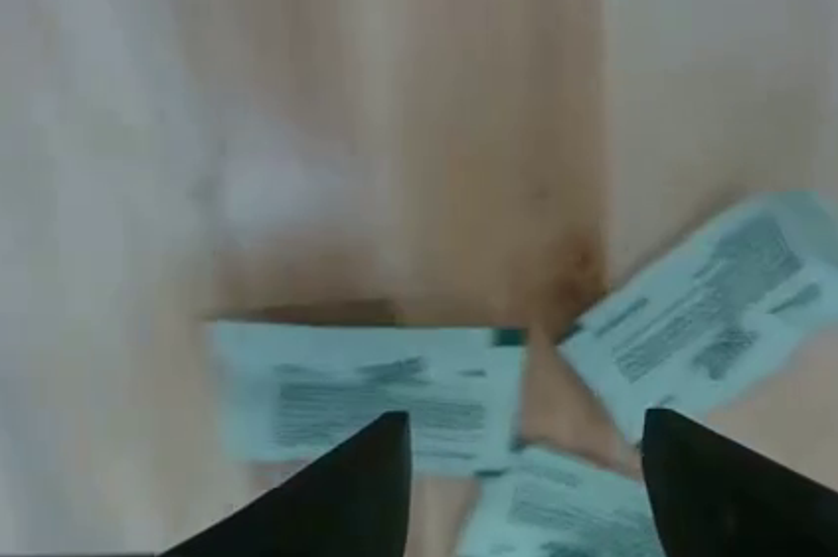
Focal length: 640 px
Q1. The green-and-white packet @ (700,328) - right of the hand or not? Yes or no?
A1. Yes

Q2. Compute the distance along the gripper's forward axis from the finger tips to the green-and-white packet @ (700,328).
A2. 2.4 centimeters

